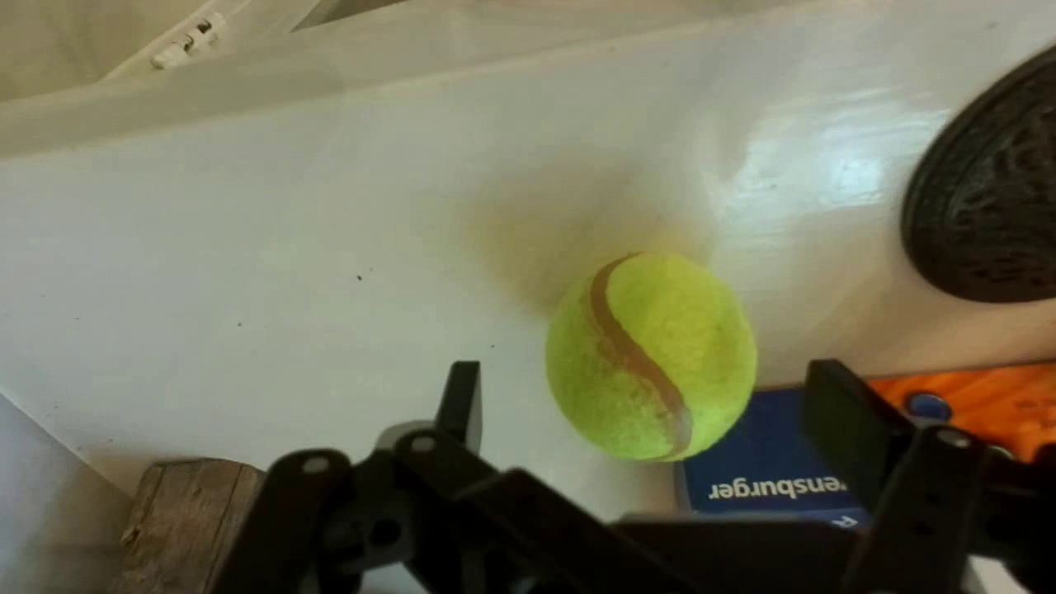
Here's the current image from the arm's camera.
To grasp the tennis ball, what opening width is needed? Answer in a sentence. I'd put it at 5.8 centimeters.
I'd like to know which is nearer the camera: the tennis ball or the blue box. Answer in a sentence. The tennis ball is closer to the camera.
